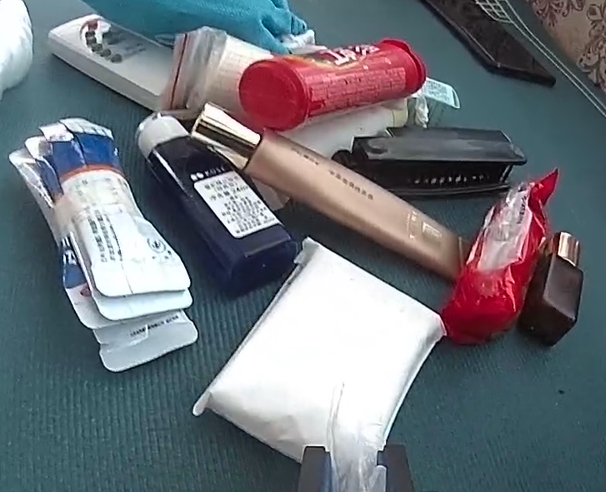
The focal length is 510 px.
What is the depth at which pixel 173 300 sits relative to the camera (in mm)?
153

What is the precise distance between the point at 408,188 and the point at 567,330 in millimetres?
94

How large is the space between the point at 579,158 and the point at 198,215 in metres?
0.275

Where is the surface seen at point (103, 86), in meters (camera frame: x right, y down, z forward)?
(-0.106, -0.087, 0.253)

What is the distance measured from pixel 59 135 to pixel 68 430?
0.110 m

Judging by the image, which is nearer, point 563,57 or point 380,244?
point 380,244

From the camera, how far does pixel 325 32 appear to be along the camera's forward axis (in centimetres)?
35.2

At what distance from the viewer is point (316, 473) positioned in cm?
9.8

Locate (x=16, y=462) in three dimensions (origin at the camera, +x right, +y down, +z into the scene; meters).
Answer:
(-0.085, 0.058, 0.123)

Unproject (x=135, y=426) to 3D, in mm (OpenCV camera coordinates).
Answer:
(-50, 51, 140)

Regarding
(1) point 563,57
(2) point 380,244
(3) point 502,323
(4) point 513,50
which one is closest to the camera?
(3) point 502,323

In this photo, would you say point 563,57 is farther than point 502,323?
Yes

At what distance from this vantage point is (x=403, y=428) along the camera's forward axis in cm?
15.8

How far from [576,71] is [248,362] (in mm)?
480

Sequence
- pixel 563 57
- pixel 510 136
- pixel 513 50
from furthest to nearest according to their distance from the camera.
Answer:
pixel 563 57 > pixel 513 50 > pixel 510 136

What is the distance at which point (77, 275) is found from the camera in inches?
5.67

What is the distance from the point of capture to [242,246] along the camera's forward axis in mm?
170

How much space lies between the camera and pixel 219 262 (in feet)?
0.564

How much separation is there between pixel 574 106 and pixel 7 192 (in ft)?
1.362

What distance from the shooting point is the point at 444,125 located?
27.6cm

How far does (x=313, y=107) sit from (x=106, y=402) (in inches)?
4.79

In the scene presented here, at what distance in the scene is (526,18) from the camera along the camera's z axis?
1.686ft
